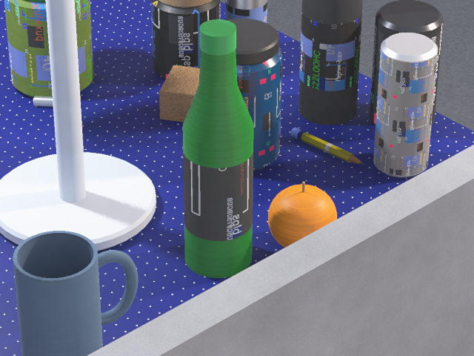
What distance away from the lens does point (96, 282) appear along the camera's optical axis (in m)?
1.210

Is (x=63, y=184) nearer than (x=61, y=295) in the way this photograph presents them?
No

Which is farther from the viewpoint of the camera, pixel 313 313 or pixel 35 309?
pixel 35 309

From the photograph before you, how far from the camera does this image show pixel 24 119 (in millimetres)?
1570

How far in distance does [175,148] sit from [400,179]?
8.83 inches

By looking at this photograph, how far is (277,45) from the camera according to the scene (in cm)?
143.7

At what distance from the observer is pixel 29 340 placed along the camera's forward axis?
1220 mm

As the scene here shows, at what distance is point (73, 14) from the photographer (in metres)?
1.323

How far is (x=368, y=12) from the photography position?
325.6 cm

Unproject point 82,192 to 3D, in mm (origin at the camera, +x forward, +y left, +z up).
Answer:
(1422, 143, -13)

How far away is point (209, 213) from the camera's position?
51.67 inches

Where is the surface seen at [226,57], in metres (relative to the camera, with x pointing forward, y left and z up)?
(1.248, 0.009, 0.098)

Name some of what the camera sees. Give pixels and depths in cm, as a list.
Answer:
- pencil [324,146]: 151.7 cm
- mug [66,300]: 119.0 cm

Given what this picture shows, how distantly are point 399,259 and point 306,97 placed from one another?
0.838 meters

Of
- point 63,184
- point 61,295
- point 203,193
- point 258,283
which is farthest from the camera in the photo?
point 63,184

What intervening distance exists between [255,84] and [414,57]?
14.9cm

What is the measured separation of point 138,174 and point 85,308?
10.94 inches

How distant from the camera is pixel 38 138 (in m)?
1.541
